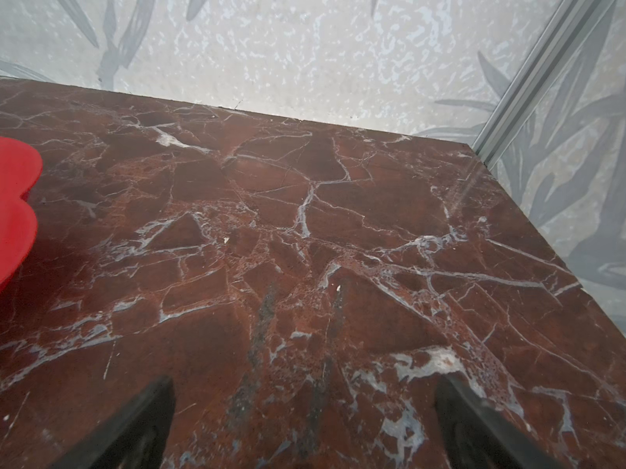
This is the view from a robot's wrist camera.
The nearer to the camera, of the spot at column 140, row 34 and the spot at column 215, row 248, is the spot at column 215, row 248.
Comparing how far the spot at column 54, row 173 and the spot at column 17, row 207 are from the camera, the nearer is the spot at column 17, row 207.
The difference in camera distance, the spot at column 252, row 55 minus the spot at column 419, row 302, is 0.15 m.
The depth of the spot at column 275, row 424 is 0.15 m.
